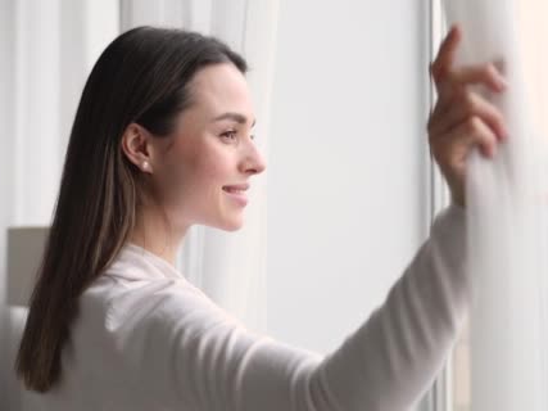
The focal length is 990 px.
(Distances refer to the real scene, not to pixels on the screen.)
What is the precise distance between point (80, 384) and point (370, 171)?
5.16ft

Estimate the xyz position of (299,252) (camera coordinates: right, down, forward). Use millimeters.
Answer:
(70, 128, 2692)

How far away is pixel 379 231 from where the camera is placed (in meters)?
2.65

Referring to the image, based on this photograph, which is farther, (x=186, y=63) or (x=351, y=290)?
(x=351, y=290)

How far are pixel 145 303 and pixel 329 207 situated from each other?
1.64m

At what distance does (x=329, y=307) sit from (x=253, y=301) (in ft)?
2.15

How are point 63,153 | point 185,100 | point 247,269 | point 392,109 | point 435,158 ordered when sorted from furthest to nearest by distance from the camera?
point 63,153
point 392,109
point 247,269
point 185,100
point 435,158

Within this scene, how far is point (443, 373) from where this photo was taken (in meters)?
2.53

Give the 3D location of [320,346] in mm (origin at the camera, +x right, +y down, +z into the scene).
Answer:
(125, 379, 2671)

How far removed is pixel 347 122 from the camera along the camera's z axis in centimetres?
265

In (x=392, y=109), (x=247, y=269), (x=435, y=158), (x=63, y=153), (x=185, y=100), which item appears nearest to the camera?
(x=435, y=158)

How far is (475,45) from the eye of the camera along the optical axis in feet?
2.74

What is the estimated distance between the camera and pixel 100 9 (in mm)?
3788

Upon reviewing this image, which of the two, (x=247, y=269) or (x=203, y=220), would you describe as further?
(x=247, y=269)

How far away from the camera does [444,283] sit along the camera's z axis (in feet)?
2.61

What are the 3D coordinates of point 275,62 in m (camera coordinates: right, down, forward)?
(0.00, -0.38, 2.65)

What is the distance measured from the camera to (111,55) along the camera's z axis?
4.25ft

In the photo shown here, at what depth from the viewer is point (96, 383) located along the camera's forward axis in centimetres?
113

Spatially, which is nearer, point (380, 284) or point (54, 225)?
point (54, 225)

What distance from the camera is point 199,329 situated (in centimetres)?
94

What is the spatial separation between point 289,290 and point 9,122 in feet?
11.0

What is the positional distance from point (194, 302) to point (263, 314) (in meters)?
1.12

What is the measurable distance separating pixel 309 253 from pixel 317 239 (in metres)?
0.04
